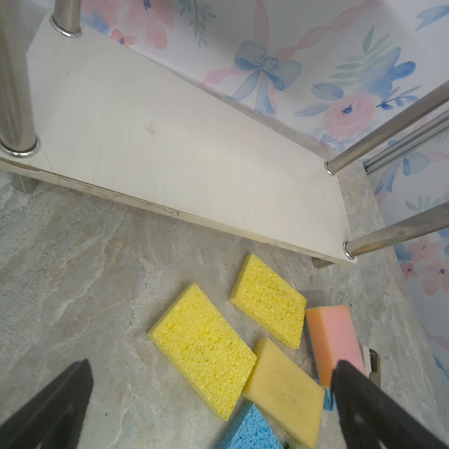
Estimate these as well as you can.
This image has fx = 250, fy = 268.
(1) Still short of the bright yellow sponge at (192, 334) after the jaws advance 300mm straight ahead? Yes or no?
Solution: No.
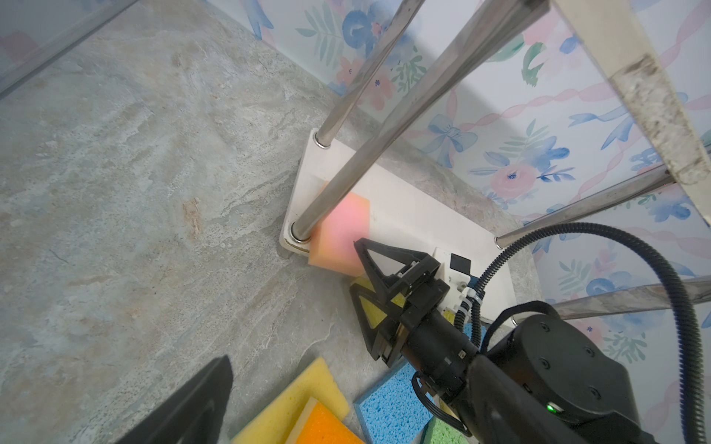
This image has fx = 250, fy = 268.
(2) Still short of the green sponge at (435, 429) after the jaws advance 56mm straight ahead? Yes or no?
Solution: Yes.
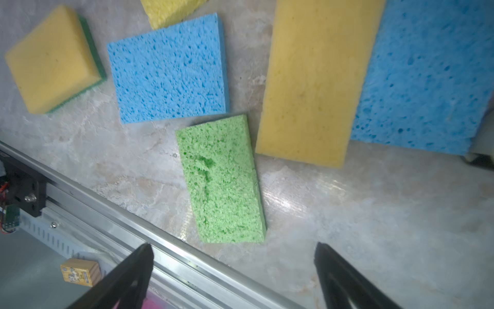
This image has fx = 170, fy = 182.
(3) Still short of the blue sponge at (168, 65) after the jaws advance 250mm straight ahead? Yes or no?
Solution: No.
